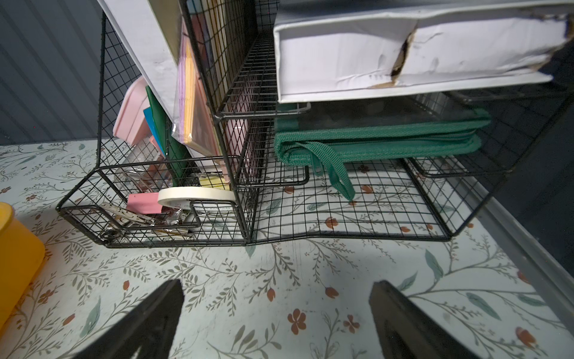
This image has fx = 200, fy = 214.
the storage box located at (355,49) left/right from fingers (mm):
47 right
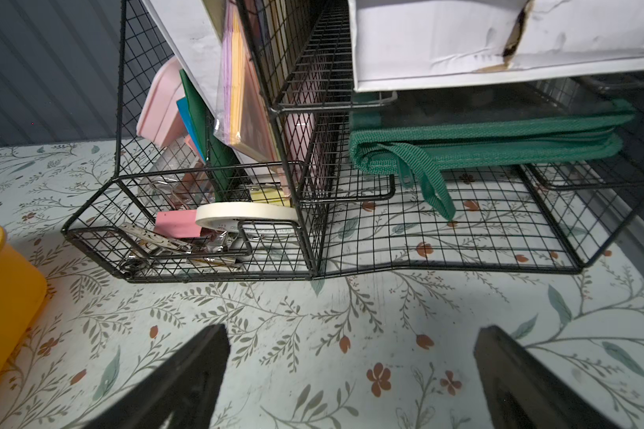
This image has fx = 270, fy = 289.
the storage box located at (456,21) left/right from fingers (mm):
47 right
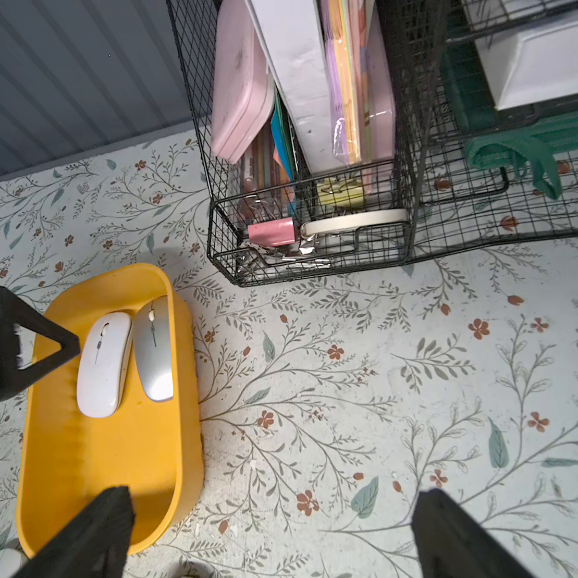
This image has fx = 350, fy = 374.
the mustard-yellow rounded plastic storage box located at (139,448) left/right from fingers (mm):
144 left
